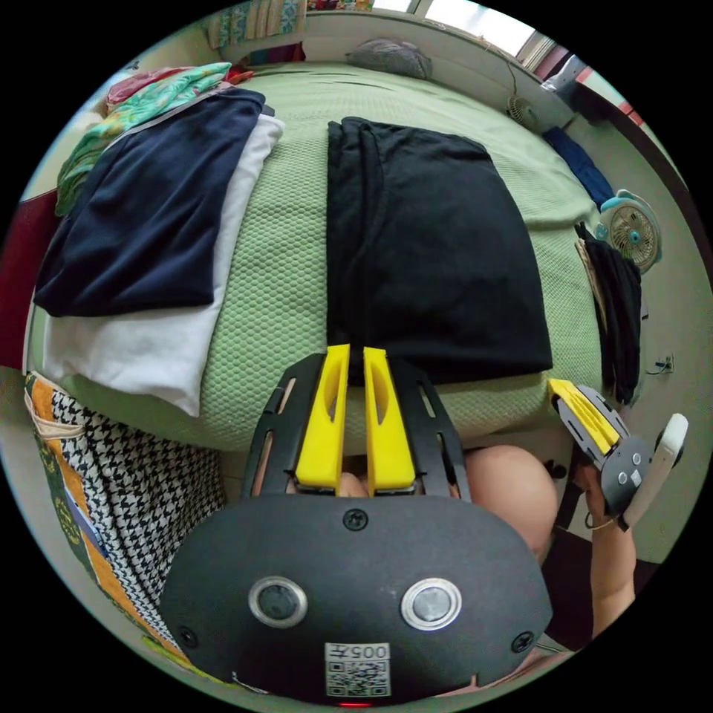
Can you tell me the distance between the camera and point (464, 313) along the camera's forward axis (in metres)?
0.205

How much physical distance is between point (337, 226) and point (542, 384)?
0.324 m

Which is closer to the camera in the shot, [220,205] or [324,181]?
[220,205]

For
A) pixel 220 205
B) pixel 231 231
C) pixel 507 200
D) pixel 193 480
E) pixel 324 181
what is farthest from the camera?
pixel 193 480

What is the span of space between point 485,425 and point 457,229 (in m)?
0.243

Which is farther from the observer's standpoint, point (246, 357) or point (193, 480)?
point (193, 480)

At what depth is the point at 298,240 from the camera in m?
0.188

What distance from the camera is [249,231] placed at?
179 millimetres

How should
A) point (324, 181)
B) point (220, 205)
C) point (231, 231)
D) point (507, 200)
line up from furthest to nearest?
point (507, 200)
point (324, 181)
point (231, 231)
point (220, 205)

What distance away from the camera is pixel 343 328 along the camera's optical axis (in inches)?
7.52

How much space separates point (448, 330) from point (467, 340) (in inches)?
1.01

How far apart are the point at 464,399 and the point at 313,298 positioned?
189 mm

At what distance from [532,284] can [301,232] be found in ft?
0.991

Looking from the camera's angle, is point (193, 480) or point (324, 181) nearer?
point (324, 181)

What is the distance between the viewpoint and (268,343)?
0.607ft

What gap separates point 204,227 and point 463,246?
0.907 feet

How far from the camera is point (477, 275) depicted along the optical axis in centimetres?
20.8

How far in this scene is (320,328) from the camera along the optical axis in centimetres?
19.6

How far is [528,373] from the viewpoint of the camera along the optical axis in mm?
214

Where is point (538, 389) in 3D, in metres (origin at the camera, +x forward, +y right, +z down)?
(0.220, 0.245, 0.040)

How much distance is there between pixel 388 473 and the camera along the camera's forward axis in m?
0.065

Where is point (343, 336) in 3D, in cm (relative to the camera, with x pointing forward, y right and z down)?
(19.1, -1.5, -2.2)

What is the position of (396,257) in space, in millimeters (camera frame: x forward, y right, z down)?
(196, 37, -105)
